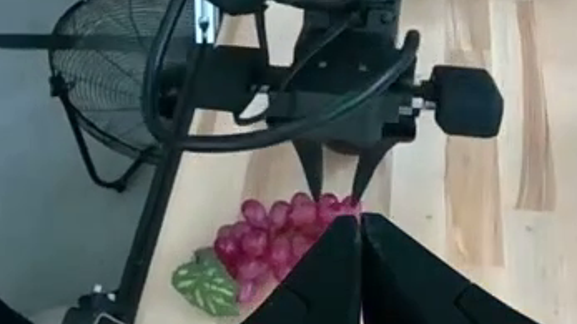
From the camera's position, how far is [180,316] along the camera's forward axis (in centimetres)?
41.6

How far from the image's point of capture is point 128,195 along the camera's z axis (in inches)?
58.89

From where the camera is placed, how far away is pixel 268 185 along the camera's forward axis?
46.5 centimetres

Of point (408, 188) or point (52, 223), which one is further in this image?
point (52, 223)

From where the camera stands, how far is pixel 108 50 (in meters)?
1.174

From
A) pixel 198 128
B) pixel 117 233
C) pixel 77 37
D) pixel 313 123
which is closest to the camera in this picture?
pixel 313 123

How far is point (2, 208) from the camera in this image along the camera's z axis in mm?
1537

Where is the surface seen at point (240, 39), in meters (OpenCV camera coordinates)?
(-0.049, -0.127, 0.560)

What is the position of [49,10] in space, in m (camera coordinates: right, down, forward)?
(-0.855, -0.543, 1.972)

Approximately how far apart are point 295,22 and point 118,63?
74.7 cm

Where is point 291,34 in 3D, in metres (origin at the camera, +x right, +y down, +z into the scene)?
(0.004, -0.131, 0.555)

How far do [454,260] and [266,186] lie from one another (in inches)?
6.46

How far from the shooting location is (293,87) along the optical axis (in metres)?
0.299

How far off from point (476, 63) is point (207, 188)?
10.72 inches

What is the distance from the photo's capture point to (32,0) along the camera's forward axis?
202.3 cm

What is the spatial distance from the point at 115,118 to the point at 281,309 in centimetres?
136.2

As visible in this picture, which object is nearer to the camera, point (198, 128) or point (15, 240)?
point (198, 128)

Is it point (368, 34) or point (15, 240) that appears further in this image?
point (15, 240)

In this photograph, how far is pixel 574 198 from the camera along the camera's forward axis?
1.361 ft

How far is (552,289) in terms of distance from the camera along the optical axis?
0.382 metres

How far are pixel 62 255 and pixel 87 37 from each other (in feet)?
1.961

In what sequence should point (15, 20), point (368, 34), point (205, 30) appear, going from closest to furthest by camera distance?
1. point (368, 34)
2. point (205, 30)
3. point (15, 20)

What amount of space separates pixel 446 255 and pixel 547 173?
0.111m
